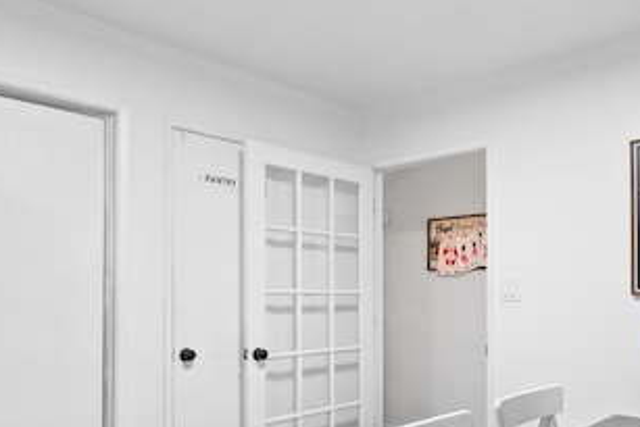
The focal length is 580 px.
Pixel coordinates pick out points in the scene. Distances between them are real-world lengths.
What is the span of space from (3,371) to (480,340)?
9.22ft

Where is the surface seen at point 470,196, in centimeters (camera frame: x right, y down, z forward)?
(113, -13, 429)

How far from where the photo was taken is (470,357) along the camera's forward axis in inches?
163

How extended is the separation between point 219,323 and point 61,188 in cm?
92

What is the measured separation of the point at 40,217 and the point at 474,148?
6.86ft

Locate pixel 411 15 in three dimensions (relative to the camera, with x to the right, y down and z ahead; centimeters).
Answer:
(42, -86, 267)

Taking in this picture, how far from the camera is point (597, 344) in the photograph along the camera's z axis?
2545mm

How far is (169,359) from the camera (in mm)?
2980

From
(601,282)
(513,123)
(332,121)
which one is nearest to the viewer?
(601,282)

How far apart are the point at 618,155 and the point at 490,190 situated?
2.39 ft

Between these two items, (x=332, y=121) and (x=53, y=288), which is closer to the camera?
(x=53, y=288)

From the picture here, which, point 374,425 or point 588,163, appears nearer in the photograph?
point 588,163

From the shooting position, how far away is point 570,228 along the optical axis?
274cm

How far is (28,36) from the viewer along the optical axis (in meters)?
2.82

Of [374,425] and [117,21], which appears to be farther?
[374,425]

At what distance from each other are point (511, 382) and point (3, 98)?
259cm

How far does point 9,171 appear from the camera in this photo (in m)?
2.76

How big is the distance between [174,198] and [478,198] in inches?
85.5

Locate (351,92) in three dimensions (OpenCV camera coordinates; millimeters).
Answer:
(223, -714, 3707)

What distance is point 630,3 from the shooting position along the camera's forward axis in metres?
2.35

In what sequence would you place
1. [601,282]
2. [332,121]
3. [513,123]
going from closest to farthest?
1. [601,282]
2. [513,123]
3. [332,121]

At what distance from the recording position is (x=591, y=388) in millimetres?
2530

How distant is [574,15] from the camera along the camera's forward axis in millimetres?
2501
